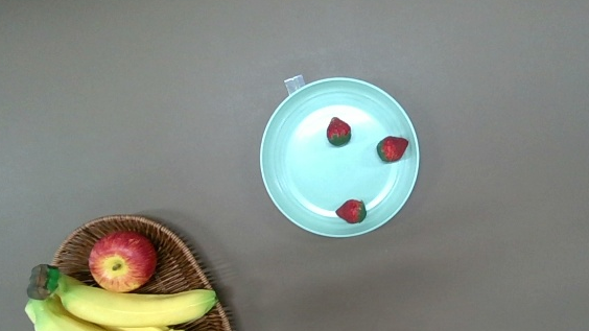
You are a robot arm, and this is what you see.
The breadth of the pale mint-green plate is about 20 cm.
